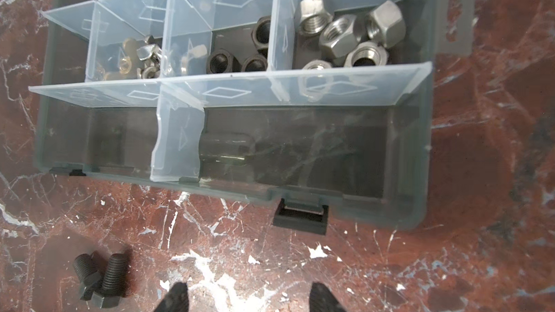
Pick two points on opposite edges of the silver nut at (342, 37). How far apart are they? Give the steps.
True size ~ 2.4 cm
Endpoints: (326, 26), (355, 47)
Size in the image = sqrt((355 - 326)**2 + (47 - 26)**2) = 36 px
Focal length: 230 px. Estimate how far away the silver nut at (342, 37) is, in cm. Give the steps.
Depth = focal length * true size / size in the image = 230 * 2.4 / 36 = 15.3 cm
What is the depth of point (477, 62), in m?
0.139
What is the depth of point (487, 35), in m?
0.138
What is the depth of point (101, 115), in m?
0.252
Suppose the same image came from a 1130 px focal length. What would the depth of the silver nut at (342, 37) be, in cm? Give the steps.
Depth = focal length * true size / size in the image = 1130 * 2.4 / 36 = 75.3 cm
